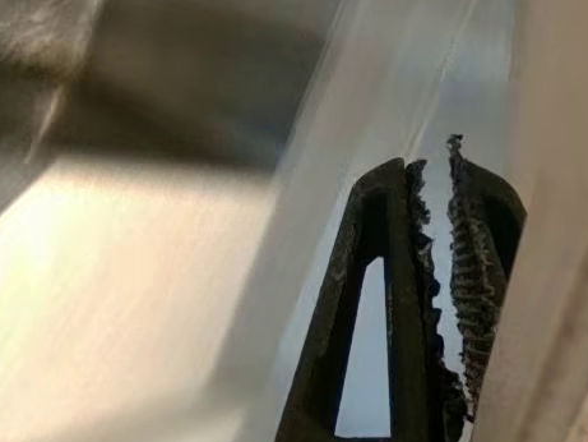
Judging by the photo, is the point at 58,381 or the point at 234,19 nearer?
the point at 58,381

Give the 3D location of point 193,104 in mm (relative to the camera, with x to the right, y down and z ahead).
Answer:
(-74, -87, 626)

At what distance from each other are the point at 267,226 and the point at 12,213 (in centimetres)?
24.6

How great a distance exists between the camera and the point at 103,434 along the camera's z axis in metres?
0.483

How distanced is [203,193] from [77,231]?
107mm

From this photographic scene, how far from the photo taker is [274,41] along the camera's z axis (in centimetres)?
60.4

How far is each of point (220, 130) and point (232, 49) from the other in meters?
0.061

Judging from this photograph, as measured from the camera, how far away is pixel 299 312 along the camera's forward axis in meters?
0.703

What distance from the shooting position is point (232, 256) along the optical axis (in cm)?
57.0

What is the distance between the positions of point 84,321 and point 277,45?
0.844ft

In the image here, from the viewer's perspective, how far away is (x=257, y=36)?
60.8cm

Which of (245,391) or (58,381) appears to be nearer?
(58,381)

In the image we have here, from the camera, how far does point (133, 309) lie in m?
0.486

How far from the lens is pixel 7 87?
594 millimetres

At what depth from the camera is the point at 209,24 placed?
62.0cm

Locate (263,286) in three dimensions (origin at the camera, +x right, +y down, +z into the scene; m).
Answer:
(-0.022, 0.050, 0.632)

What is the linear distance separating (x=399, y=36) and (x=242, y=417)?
0.317 metres

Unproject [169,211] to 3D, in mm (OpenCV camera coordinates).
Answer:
(-71, -5, 479)

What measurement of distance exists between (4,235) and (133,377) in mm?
171

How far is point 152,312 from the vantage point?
0.505 m
